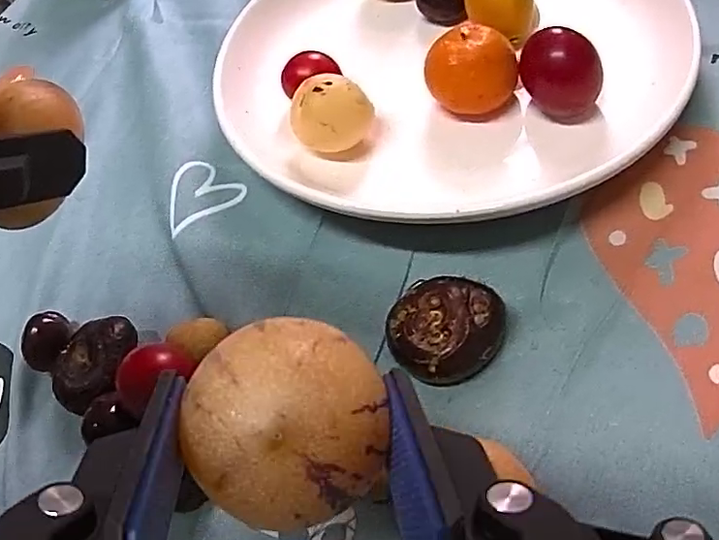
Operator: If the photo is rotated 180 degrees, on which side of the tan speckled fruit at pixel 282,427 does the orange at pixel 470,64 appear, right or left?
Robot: Left
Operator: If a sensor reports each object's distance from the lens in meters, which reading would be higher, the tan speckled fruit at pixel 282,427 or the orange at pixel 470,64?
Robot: The orange
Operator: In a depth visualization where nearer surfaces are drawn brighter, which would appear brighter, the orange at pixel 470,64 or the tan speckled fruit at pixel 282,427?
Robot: The tan speckled fruit
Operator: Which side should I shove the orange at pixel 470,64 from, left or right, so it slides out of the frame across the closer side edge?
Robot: Left
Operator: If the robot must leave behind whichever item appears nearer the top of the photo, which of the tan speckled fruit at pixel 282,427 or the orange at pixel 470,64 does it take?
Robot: The tan speckled fruit
